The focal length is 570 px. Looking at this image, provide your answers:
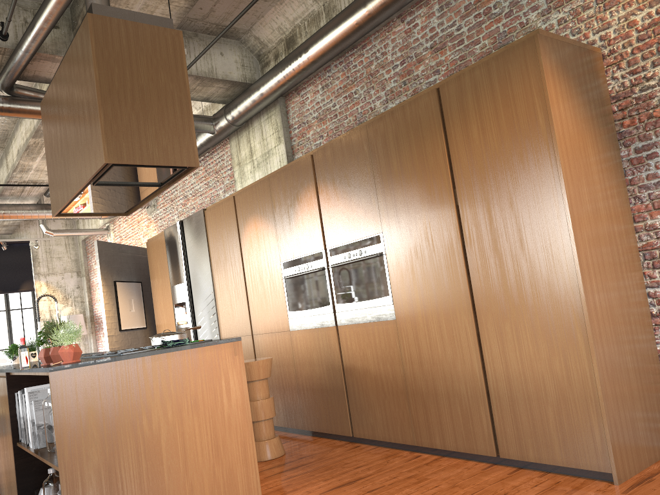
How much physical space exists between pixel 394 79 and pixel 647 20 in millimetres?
2625

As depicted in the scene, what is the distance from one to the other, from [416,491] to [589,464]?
1.17 metres

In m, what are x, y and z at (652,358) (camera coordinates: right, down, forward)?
(2.33, 0.67, 4.13)

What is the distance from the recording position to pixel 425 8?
228 inches

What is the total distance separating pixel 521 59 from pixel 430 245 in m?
1.56

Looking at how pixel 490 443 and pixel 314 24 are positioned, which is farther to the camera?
pixel 314 24

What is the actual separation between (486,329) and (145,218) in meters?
9.77

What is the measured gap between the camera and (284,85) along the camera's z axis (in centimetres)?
713

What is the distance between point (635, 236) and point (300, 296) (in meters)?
3.37

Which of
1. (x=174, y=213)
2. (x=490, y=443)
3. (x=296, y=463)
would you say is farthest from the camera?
(x=174, y=213)

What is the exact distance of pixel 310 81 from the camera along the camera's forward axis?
739cm

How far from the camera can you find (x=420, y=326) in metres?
4.88

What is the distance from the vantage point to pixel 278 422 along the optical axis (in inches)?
270

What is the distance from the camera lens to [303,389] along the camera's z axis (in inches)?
251

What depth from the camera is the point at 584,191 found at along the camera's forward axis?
3.91 meters

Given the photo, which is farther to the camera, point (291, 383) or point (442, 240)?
point (291, 383)

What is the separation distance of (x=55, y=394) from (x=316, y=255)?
3.20 meters

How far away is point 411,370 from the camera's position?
5004mm

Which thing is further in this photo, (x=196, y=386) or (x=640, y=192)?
(x=640, y=192)

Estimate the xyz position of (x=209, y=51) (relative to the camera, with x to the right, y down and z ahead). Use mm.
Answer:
(-1620, -2893, 7699)

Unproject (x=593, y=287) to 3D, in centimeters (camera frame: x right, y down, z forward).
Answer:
(175, 14, 379)

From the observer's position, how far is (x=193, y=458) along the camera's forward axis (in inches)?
146

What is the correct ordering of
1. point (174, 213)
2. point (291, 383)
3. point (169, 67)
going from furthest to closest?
1. point (174, 213)
2. point (291, 383)
3. point (169, 67)
